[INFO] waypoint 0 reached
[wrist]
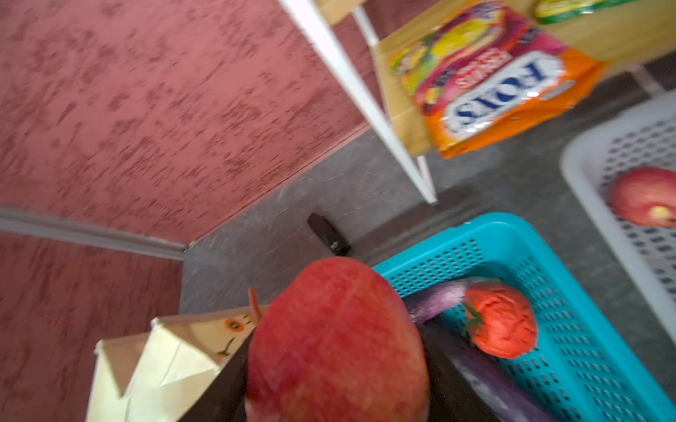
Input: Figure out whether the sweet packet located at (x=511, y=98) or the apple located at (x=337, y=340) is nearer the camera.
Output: apple
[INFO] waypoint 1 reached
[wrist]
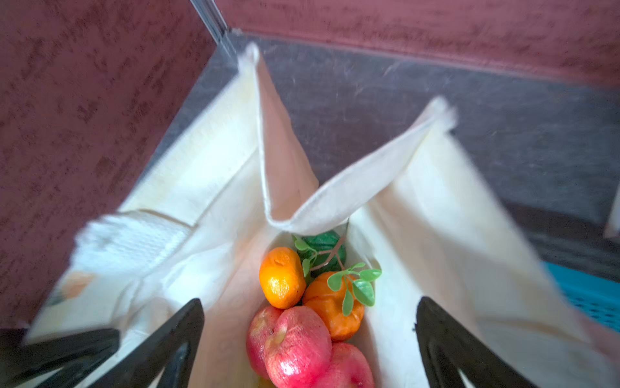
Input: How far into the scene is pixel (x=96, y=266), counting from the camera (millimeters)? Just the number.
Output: 99
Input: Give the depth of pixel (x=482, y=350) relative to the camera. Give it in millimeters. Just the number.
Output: 64
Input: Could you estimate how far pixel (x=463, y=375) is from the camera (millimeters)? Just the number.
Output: 70
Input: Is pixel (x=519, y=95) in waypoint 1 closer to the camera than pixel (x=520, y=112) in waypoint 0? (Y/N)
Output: N
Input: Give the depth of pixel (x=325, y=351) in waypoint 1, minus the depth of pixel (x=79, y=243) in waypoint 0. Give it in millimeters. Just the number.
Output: -430
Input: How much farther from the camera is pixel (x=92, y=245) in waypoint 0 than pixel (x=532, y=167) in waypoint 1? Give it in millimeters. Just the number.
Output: 320
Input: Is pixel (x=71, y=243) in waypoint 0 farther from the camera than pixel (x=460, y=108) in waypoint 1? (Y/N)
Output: Y
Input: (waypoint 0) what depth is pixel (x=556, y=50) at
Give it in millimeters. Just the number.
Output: 205
